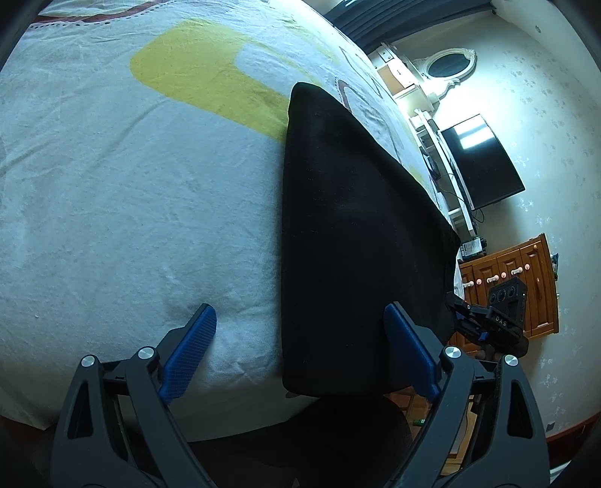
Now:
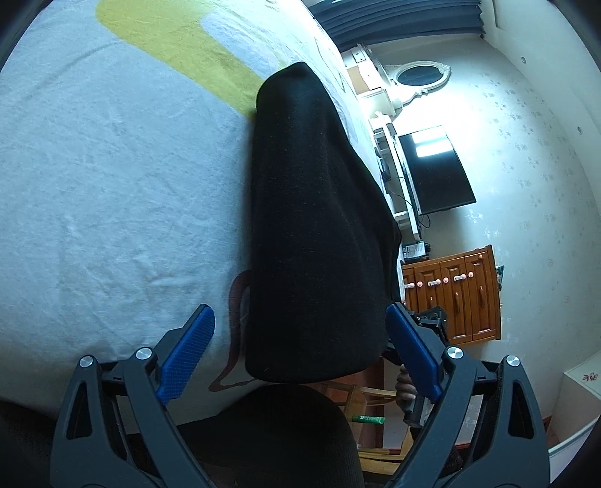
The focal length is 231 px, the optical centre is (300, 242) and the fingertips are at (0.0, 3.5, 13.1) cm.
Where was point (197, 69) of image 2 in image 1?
[245, 113]
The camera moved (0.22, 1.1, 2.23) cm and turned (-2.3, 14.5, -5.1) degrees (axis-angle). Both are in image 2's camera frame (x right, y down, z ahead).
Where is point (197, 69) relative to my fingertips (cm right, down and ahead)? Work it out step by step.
Match in image 1: (245, 113)
Lens distortion: too large to triangulate
Estimated depth ≈ 12.0 cm
Right of the camera ≈ -7.4 cm
Down from the camera ≈ -12.5 cm
From the fingertips = (right, down, depth) − fingertips = (-7.4, -12.5, 12.0) − (0.0, 3.5, 13.1) = (-7.4, -16.0, -1.1) cm
Would closing now pinch that exact spot? no
